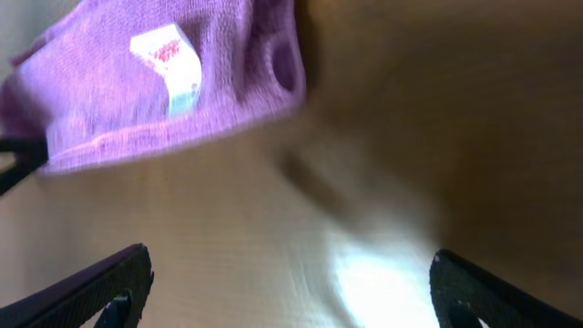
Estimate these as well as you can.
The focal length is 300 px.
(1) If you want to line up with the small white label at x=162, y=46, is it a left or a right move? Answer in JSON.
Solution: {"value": "left"}
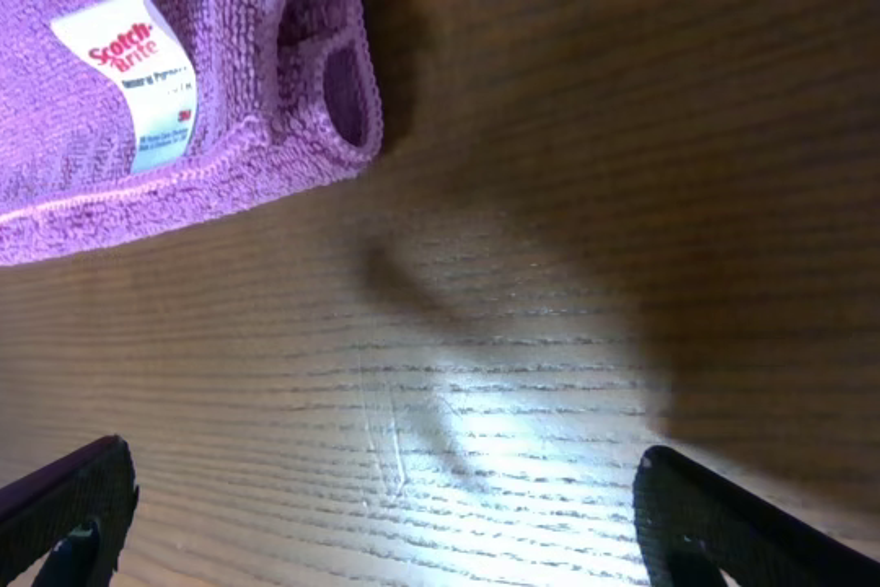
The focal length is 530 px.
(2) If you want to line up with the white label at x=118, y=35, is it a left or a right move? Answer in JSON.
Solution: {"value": "left"}
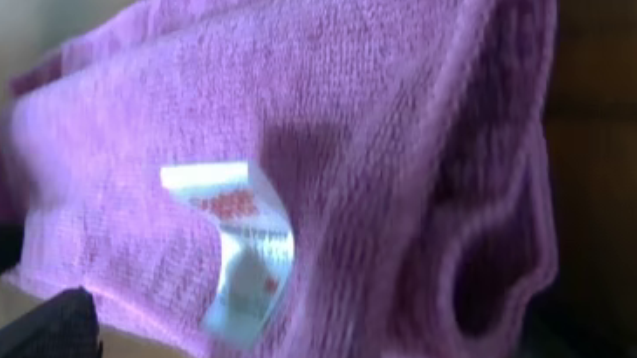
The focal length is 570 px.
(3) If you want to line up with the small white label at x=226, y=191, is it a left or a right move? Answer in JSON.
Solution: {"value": "left"}
